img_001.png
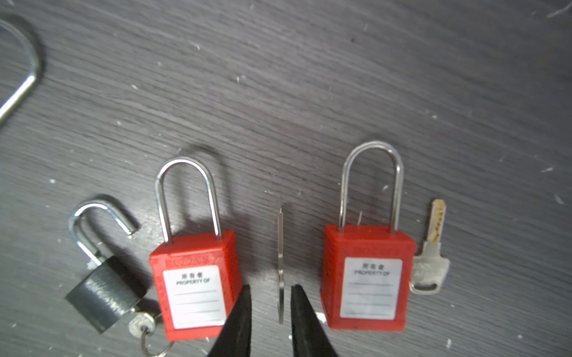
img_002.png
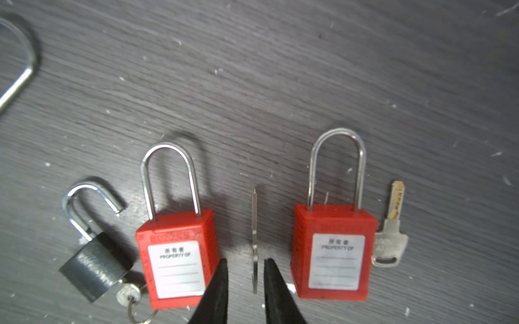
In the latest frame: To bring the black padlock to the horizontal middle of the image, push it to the right.
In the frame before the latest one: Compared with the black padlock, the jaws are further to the right in the image.
